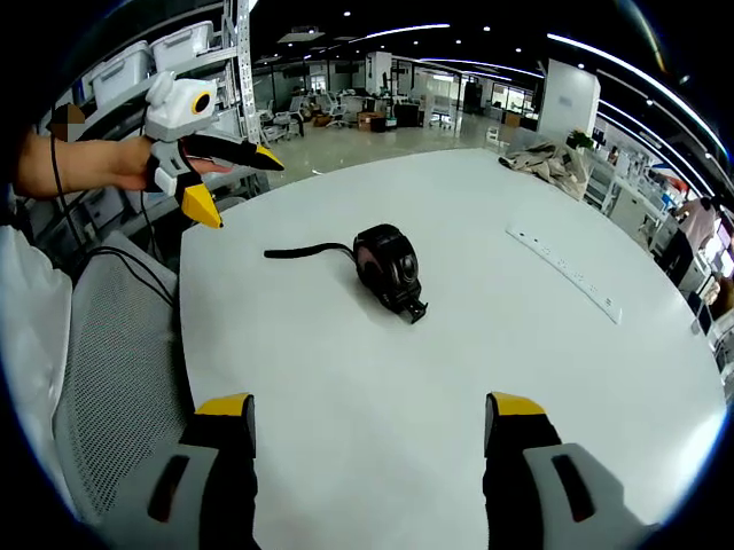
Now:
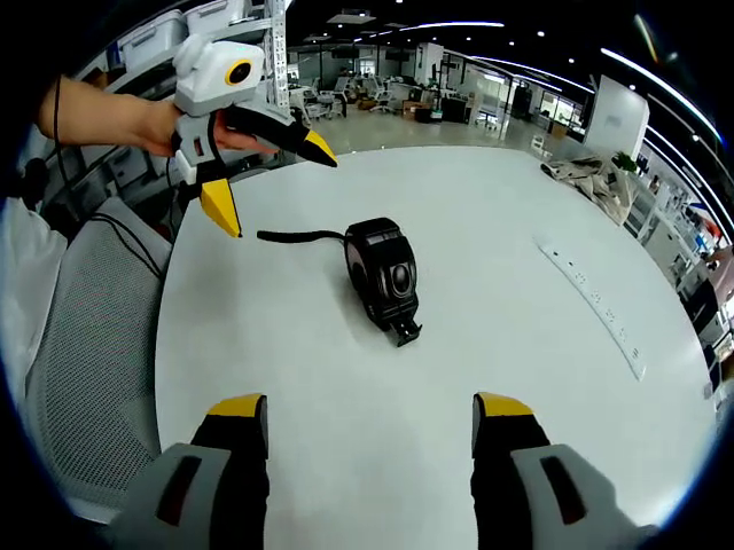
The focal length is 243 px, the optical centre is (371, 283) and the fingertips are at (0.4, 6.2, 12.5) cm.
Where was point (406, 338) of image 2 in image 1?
[416, 316]
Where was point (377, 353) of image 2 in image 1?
[396, 331]
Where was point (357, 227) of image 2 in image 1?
[366, 233]
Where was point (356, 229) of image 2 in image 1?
[365, 235]
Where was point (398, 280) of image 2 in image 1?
[407, 268]
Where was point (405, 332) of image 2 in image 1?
[415, 311]
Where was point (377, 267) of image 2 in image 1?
[389, 261]
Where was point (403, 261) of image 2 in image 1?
[407, 254]
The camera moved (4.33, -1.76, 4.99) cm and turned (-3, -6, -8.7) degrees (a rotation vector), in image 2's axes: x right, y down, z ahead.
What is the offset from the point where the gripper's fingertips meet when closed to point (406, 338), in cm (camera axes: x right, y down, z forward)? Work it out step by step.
Match in image 1: (416, 316)
Lens distortion: small
Corrected for the turn = (416, 316) rotated by (3, 6, 8.7) degrees = (438, 312)
Disparity in x = 438 − 406 = 32 px
Pixels from centre = 438 − 371 = 67 px
Depth = (focal length × move right − pixels from centre × move ahead) ÷ disparity = (243 × 4.33 − 67 × 4.99) ÷ 32 = (1052.19 − 334.33) ÷ 32 = 717.86 ÷ 32 = 22.4 cm
Right of the camera = (x − centre x) × depth ÷ focal length = (406 − 371) × 22.4 ÷ 243 = 3.2 cm
Down from the camera = (y − centre y) × depth ÷ focal length = (338 − 283) × 22.4 ÷ 243 = 5.1 cm
From the fingertips = (right, down, depth) − fingertips = (3.2, 5.1, 22.4) − (0.4, 6.2, 12.5) = (2.8, -1.1, 9.9) cm
Between the fingers? no
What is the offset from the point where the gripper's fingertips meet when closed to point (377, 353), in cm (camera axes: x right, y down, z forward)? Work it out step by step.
Match in image 1: (396, 331)
Lens distortion: small
Corrected for the turn = (396, 331) rotated by (3, 6, 8.7) degrees = (415, 324)
Disparity in x = 415 − 377 = 38 px
Pixels from centre = 415 − 371 = 44 px
Depth = (focal length × move right − pixels from centre × move ahead) ÷ disparity = (243 × 4.33 − 44 × 4.99) ÷ 38 = (1052.19 − 219.56) ÷ 38 = 832.63 ÷ 38 = 21.9 cm
Right of the camera ≈ 0.6 cm
Down from the camera ≈ 6.5 cm
From the fingertips = (right, down, depth) − fingertips = (0.6, 6.5, 21.9) − (0.4, 6.2, 12.5) = (0.2, 0.3, 9.4) cm
Between the fingers? no
